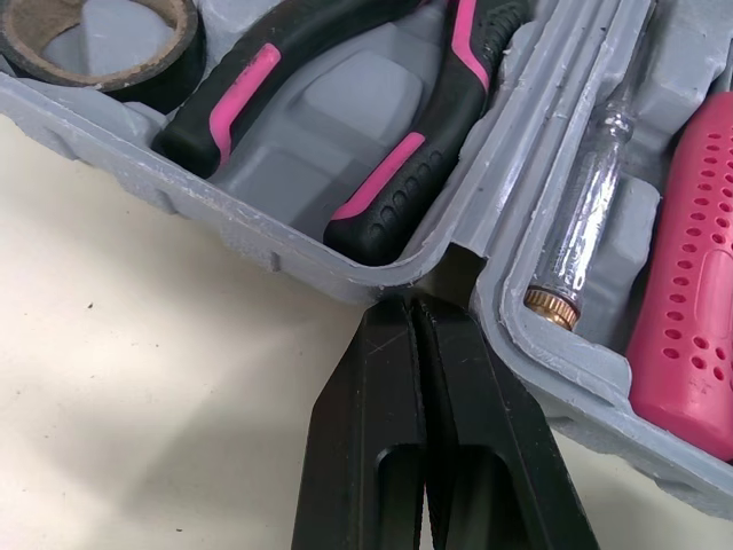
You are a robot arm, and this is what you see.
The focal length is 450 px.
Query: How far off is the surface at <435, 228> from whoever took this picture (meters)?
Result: 0.087 m
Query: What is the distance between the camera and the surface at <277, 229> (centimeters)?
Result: 8.3 cm
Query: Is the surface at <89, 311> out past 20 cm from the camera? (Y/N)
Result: N
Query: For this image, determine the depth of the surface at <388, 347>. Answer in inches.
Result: 2.9 in
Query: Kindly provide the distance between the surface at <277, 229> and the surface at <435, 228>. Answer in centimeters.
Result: 3.0 cm
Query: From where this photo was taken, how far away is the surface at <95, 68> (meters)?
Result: 0.098 m
